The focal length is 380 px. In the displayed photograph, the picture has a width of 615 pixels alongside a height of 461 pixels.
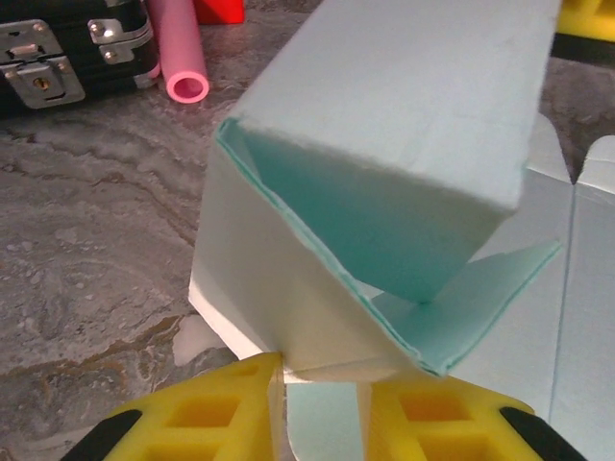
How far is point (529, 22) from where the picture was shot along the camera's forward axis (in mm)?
60

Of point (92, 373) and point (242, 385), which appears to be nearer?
point (242, 385)

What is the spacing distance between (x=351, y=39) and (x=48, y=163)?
180 mm

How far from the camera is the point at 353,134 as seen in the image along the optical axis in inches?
2.06

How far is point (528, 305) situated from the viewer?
0.16 m

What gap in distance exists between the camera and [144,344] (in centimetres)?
14.3

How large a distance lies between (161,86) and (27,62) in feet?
0.21

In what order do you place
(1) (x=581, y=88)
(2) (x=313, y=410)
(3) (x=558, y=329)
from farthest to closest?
(1) (x=581, y=88) > (3) (x=558, y=329) > (2) (x=313, y=410)

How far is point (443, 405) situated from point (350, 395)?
0.249ft

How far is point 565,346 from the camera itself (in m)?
0.15

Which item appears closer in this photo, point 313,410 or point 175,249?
point 313,410

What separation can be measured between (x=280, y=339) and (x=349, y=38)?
0.06 meters

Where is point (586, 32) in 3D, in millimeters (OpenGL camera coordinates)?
(65, 47, -89)

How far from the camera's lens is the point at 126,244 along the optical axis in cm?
16.3

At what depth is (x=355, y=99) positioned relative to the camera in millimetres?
55

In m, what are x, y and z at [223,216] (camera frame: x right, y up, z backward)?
(-0.016, 0.003, -0.068)

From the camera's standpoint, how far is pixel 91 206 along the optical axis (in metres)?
0.17

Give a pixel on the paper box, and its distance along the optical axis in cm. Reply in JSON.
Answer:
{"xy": [384, 124], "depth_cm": 5.3}
